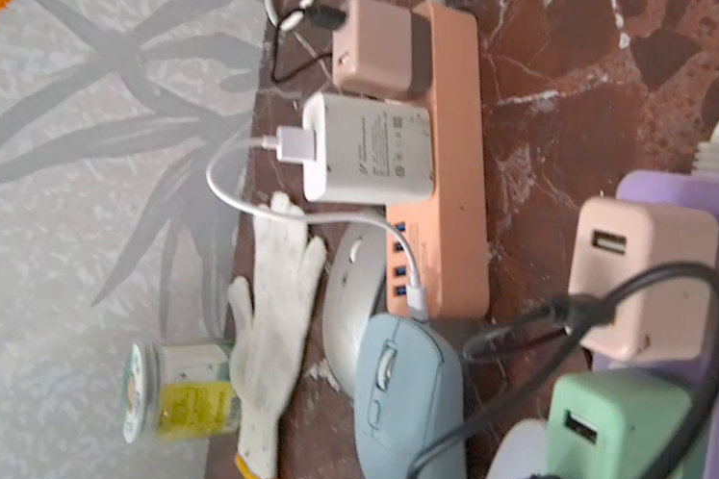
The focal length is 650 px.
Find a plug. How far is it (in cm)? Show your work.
Position in the image: (381, 41)
Edge pixels: (333, 40), (431, 59)
Span in pixels = sqrt((431 - 333)**2 + (59 - 40)**2) = 100 px
Real span ~ 5.0 cm
Depth = focal length * real span / span in pixels = 650 * 5.0 / 100 = 32.5 cm
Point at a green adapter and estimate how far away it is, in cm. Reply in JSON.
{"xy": [618, 411], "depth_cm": 17.4}
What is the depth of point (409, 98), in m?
0.339
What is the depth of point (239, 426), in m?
0.575
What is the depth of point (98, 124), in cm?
60.4
